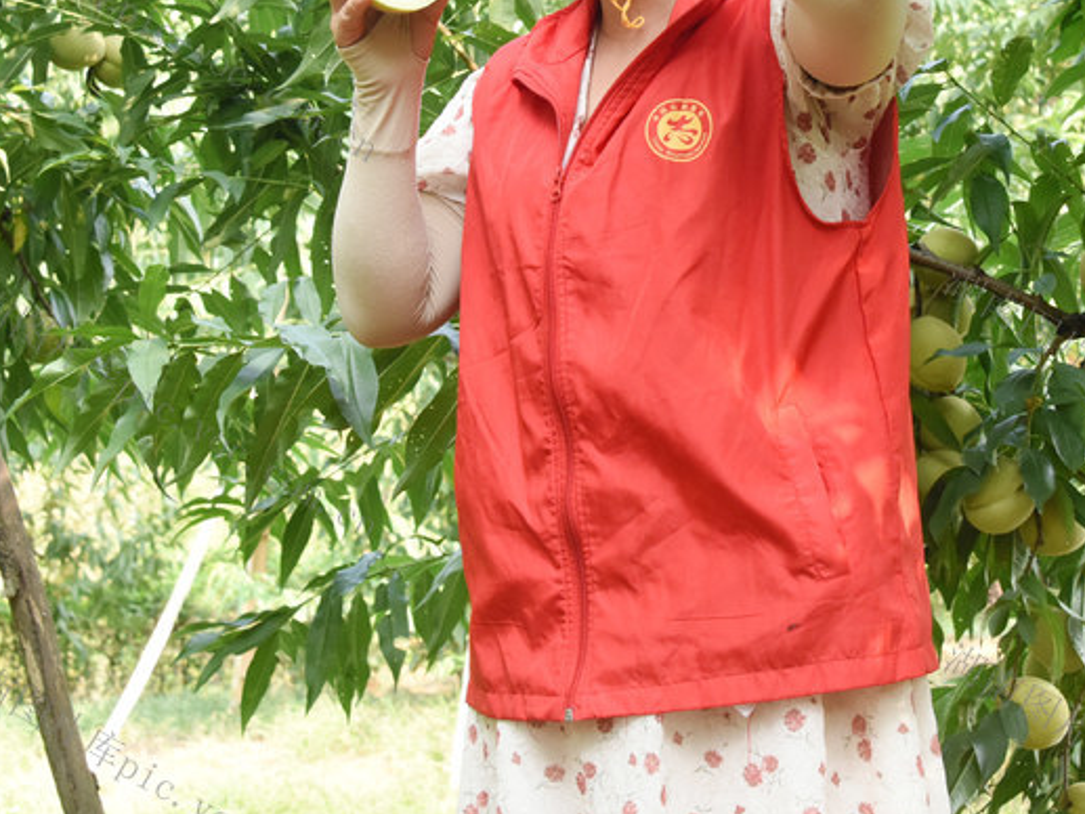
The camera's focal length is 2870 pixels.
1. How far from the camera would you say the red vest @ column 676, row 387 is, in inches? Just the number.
88.6
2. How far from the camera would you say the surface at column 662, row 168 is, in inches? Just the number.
91.6
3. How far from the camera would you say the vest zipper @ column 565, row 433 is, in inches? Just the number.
90.4
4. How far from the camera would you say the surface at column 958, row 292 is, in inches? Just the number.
115.3
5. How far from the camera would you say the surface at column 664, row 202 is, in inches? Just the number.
91.0
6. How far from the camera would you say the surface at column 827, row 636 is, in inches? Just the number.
87.7
